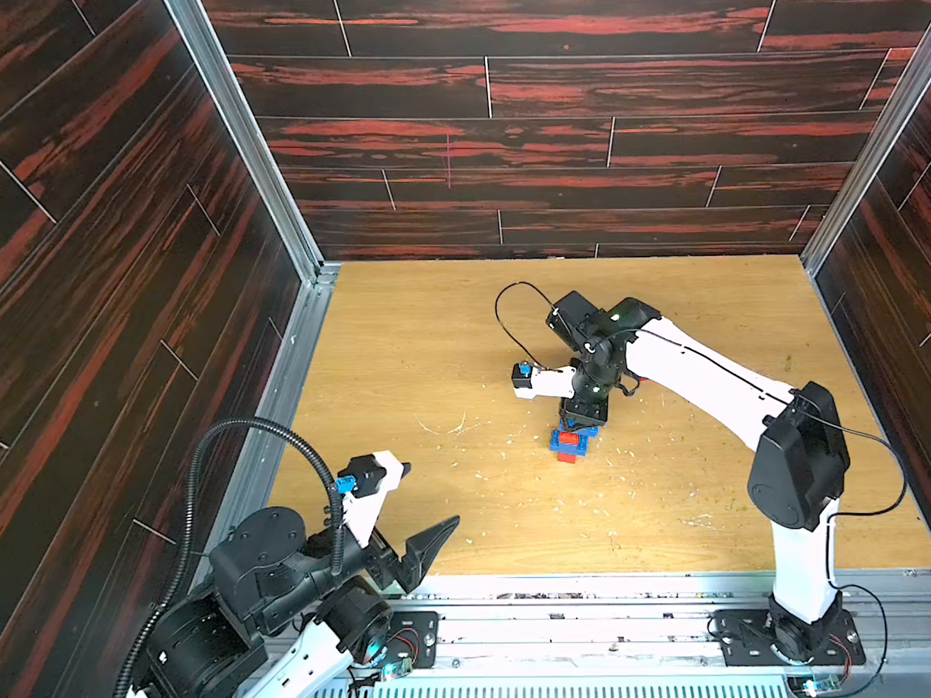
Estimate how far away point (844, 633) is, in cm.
75.1
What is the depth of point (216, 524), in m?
0.903
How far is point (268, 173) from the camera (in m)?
1.028
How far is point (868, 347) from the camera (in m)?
1.050
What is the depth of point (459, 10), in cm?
80.9
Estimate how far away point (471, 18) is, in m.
0.819
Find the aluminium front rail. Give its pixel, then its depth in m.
(502, 635), 0.766 m
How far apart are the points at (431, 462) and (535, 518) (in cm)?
20.9
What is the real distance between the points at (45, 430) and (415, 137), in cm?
69.7
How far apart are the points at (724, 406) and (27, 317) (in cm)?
75.5
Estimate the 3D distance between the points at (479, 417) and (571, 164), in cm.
52.4
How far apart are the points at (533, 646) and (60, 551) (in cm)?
60.3
